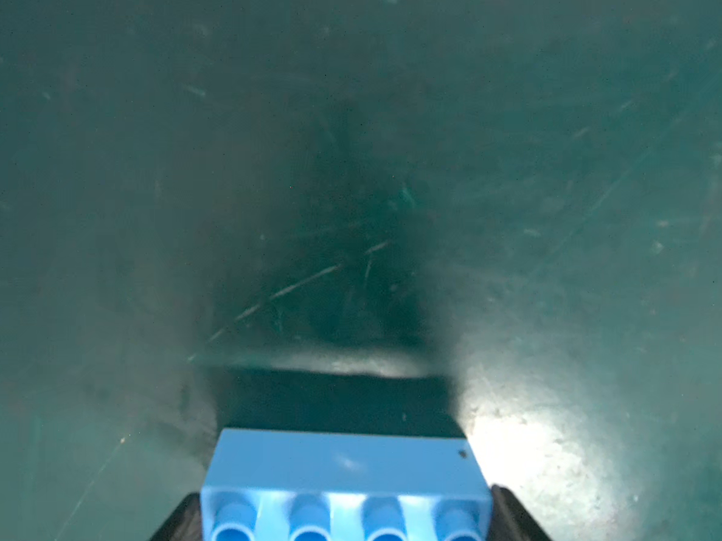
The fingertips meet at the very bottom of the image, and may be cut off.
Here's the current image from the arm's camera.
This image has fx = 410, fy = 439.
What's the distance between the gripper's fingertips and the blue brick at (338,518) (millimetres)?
12 millimetres from the fingertips.
